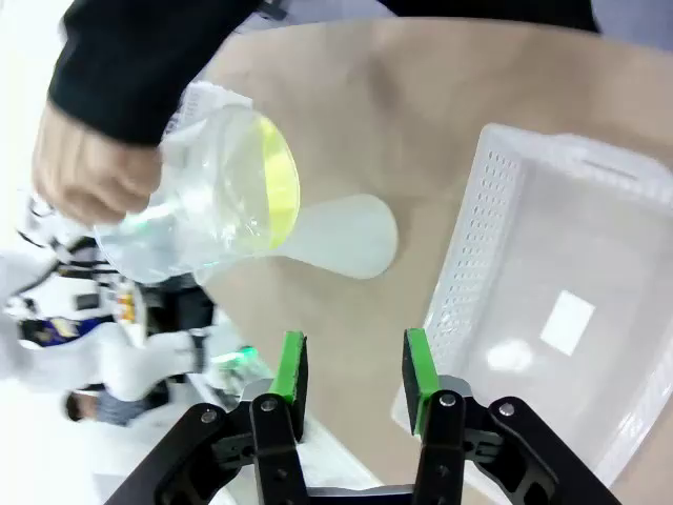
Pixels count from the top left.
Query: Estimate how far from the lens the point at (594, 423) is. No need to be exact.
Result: 0.27 m.
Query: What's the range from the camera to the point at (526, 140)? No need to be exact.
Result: 0.26 m.
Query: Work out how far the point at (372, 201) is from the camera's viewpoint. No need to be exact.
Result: 0.44 m.
